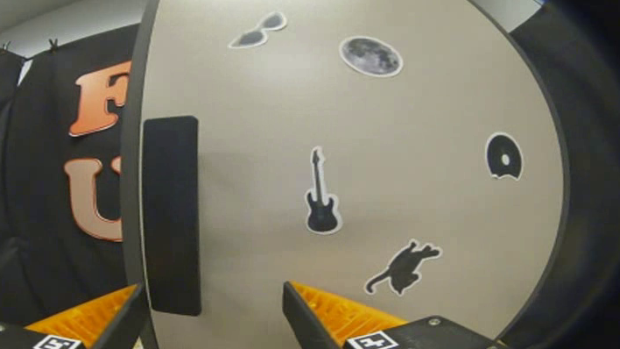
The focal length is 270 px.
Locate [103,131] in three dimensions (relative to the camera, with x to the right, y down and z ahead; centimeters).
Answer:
(-59.2, -16.6, 60.3)

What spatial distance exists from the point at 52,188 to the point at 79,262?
289mm

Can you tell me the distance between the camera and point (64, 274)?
0.468 metres

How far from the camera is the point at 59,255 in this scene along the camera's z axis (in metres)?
0.477

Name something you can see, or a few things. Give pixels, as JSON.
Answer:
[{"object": "tall black handle", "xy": [171, 213]}]

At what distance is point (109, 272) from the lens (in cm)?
59.6

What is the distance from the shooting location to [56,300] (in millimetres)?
382

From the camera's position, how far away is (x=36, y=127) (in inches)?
18.15

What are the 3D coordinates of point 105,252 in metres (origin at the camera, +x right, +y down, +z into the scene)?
(-0.606, 0.276, 0.597)

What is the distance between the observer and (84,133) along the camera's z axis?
0.563 m

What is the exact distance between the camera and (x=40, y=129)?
1.548ft

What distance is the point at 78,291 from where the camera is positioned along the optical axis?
1.507 ft

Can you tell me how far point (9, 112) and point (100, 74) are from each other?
0.335 meters

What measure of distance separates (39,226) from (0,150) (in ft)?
0.978
